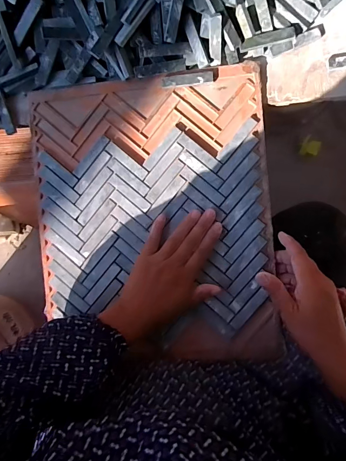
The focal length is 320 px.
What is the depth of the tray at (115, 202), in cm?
41.0
